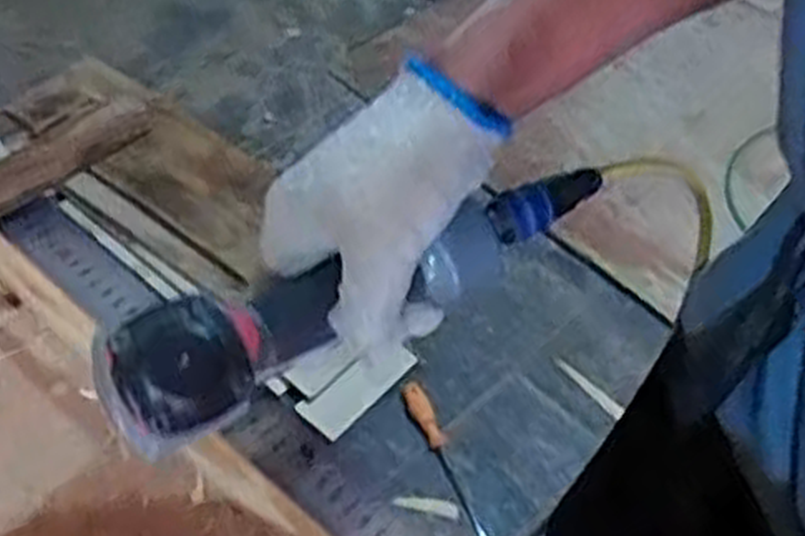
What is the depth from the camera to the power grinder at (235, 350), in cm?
46.4
